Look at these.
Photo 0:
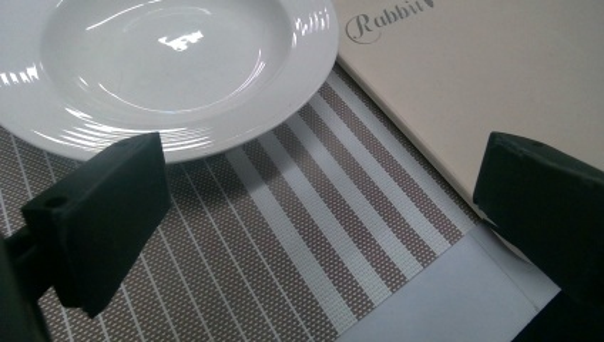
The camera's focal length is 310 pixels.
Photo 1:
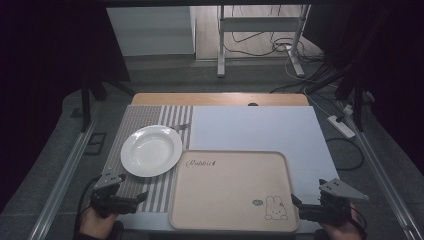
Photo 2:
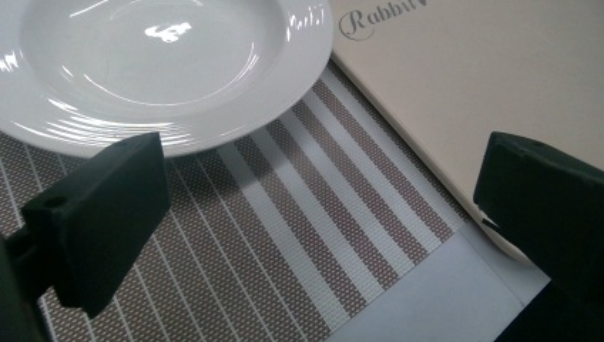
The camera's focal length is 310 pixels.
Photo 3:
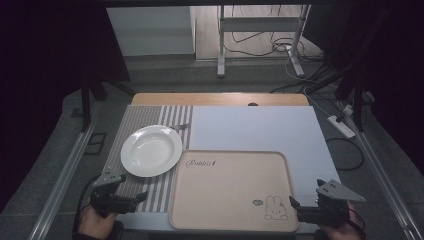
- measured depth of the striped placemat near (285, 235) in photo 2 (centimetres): 16.7
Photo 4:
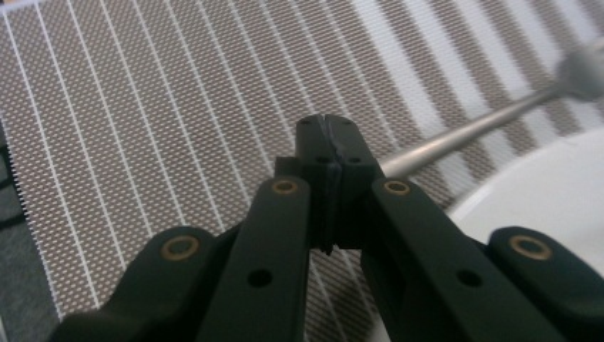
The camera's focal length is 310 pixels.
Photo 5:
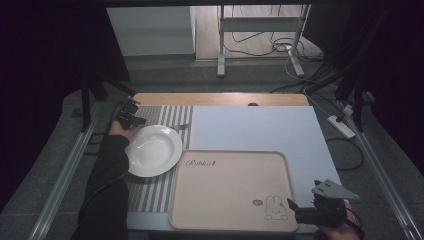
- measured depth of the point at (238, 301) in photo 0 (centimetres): 15.1
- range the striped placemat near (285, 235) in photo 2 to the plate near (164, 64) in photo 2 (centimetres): 13.9
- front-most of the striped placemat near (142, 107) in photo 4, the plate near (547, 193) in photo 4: plate
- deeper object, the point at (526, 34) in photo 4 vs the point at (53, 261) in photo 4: point at (526, 34) in photo 4
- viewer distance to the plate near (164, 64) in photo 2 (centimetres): 20.4
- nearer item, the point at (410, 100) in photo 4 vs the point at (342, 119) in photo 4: point at (342, 119) in photo 4
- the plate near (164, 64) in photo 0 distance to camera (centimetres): 21.3
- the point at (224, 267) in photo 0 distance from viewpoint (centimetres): 15.8
